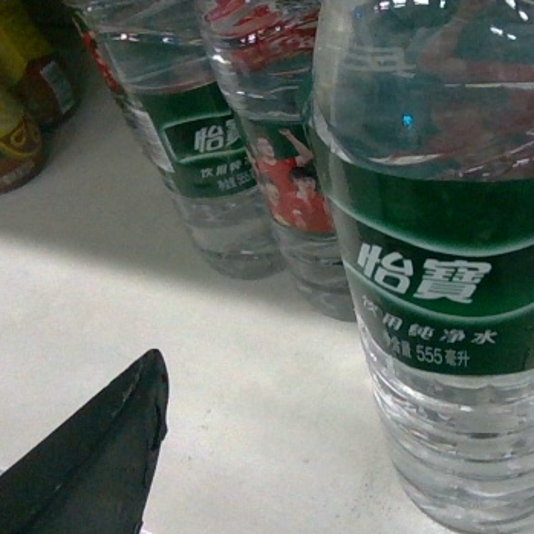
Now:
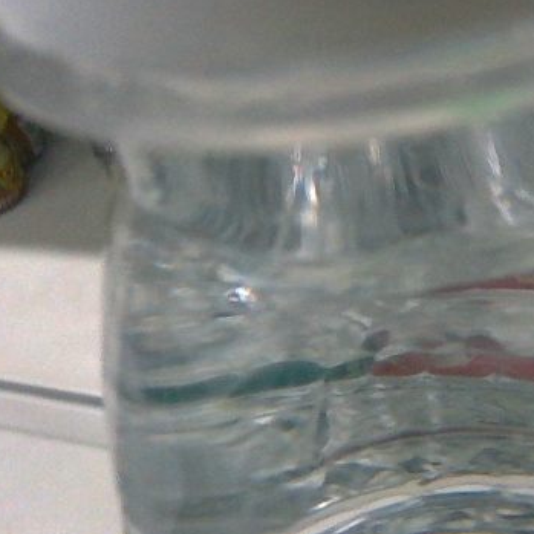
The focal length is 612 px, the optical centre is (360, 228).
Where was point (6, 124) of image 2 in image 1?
[25, 71]
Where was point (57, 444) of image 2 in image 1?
out of view
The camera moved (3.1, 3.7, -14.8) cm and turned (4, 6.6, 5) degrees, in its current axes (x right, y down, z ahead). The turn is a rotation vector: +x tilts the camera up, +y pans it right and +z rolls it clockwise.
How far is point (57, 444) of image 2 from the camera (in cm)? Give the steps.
Match in image 1: out of view, so can't triangulate
Depth by eye: about 38.1 cm
